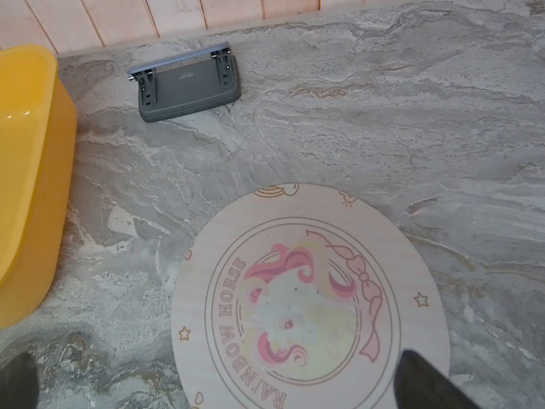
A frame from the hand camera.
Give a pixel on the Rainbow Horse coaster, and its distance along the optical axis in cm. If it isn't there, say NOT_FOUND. 312,324, 24.5 centimetres
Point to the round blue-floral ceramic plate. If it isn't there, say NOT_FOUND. NOT_FOUND
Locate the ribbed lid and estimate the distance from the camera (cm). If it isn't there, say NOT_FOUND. NOT_FOUND
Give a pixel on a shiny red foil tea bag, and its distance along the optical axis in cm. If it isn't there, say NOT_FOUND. NOT_FOUND
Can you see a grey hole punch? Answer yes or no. Yes.
